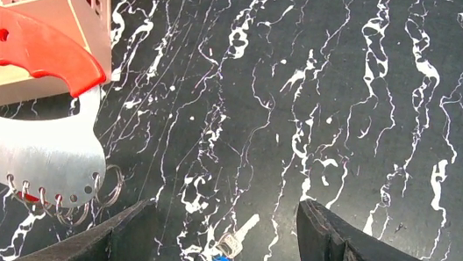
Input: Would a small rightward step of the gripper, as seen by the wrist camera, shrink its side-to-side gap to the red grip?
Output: No
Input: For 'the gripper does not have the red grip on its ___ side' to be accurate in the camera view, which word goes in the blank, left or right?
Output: Right
